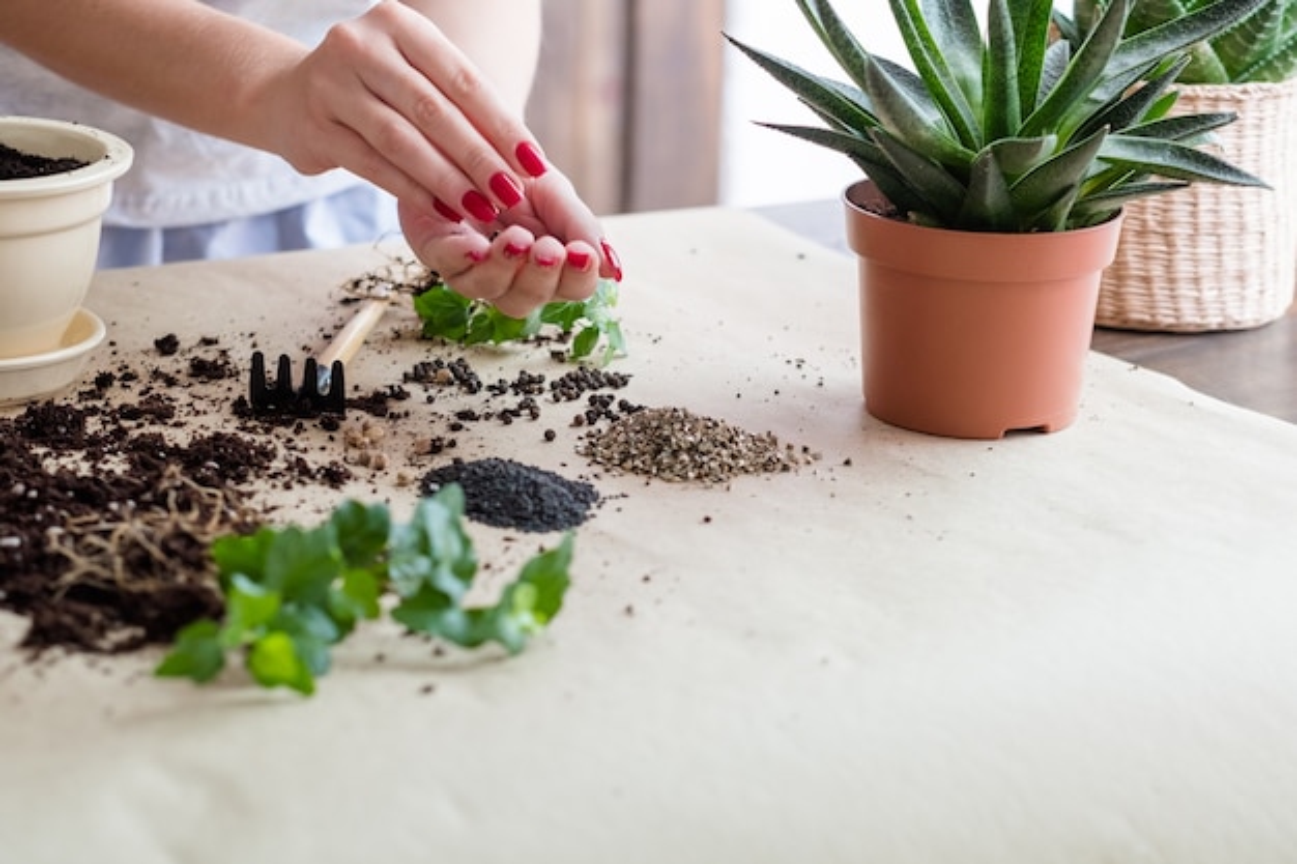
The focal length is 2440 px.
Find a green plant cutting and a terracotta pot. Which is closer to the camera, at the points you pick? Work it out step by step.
Green plant cutting: pixel (355, 589), depth ≈ 101.6 cm
Terracotta pot: pixel (974, 322), depth ≈ 123.7 cm
Compare the depths: 101.6 < 123.7
Closer: green plant cutting
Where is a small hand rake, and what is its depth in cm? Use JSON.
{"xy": [315, 371], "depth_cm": 127.1}
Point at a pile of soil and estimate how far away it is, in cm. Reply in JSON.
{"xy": [686, 448], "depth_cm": 122.1}
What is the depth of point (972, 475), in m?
1.21
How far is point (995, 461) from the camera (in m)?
1.23
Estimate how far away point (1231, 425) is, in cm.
128.2
